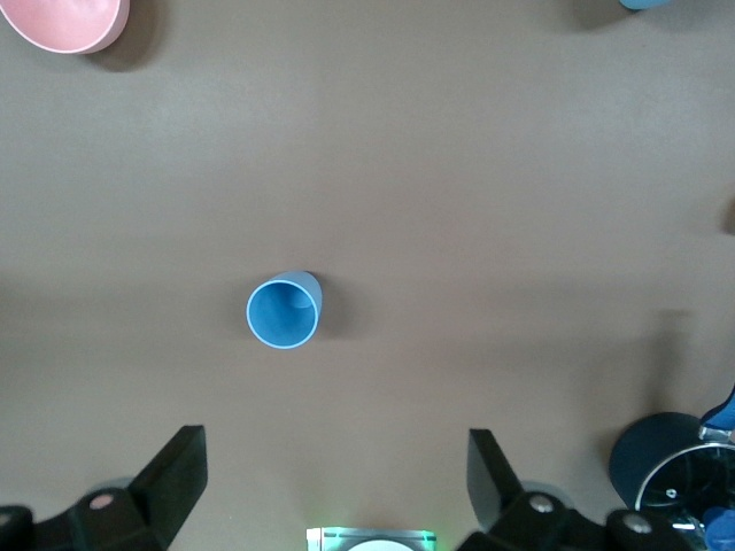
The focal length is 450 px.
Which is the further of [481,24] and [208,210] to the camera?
[208,210]

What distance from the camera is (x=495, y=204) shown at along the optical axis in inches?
21.86

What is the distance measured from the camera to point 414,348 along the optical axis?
0.60 metres

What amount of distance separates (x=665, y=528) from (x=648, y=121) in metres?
0.56

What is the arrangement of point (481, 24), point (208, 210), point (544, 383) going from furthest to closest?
point (544, 383) > point (208, 210) > point (481, 24)

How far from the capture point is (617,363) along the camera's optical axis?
60.3 centimetres

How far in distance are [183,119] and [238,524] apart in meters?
0.59

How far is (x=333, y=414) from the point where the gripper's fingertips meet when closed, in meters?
0.49

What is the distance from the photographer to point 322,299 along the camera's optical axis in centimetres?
55.5

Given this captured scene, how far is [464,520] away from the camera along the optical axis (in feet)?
2.20

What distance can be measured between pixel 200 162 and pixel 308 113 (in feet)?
0.49

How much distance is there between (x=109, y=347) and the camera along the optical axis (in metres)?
0.62

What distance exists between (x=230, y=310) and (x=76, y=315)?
0.708 feet

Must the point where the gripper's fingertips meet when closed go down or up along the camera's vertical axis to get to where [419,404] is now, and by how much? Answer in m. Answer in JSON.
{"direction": "down", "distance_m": 0.120}

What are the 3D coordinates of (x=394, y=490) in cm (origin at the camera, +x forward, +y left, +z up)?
(66.1, -3.6, -31.9)

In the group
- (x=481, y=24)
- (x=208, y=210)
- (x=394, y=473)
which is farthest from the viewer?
(x=394, y=473)

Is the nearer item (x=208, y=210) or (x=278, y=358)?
(x=208, y=210)

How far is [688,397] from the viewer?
612mm

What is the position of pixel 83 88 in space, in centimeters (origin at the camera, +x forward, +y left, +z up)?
(53.5, 34.9, 22.9)

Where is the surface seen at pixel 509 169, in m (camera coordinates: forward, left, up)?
(0.544, -0.171, 0.133)

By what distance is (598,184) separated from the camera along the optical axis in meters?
0.55

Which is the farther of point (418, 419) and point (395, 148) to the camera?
point (418, 419)

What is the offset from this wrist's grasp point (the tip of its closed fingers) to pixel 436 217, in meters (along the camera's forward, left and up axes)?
(0.397, -0.095, 0.135)

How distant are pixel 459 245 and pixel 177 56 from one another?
411 mm

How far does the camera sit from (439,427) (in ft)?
2.08

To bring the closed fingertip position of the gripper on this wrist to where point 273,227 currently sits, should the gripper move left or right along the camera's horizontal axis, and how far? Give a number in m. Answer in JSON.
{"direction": "left", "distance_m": 0.113}

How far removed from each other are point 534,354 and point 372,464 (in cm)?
28.2
